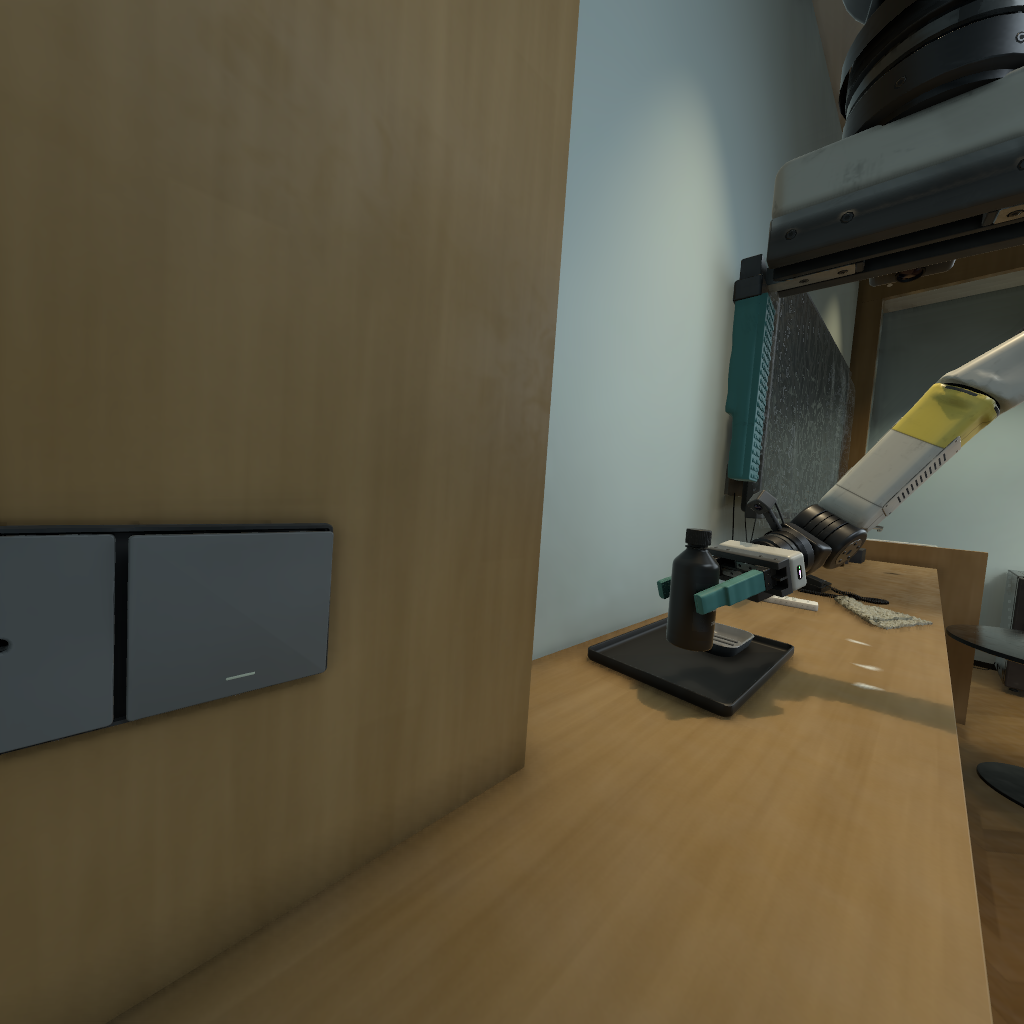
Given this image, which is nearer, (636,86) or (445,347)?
(445,347)

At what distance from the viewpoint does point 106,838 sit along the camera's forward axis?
175 millimetres

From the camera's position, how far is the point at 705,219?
87.0 centimetres

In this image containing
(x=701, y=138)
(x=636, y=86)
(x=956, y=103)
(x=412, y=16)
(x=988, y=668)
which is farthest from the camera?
(x=988, y=668)

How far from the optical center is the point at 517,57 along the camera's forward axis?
0.29 m

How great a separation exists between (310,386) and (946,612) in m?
2.97

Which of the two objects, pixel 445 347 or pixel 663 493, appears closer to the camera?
pixel 445 347

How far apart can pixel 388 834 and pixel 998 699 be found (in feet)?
11.79

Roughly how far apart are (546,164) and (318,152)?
0.19 m

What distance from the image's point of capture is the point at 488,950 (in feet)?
0.72

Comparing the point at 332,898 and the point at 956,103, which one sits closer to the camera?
the point at 956,103

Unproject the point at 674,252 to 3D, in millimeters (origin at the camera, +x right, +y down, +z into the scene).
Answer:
(324, -518, 789)

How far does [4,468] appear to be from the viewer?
14.7 cm

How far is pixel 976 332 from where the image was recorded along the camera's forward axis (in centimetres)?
278.3

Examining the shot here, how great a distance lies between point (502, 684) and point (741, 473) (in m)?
0.25

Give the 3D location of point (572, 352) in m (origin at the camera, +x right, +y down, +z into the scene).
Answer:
(0.092, -0.243, 0.603)

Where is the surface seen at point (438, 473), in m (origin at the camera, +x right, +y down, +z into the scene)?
(-0.051, -0.027, 0.276)

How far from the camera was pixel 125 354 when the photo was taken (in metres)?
0.17

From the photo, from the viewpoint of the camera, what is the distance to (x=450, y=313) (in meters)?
0.27

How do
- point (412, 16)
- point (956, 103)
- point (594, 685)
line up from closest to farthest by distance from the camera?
point (956, 103)
point (412, 16)
point (594, 685)

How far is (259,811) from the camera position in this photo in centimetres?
21.7

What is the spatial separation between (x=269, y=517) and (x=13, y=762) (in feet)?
0.42

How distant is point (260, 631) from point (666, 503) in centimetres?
81.1
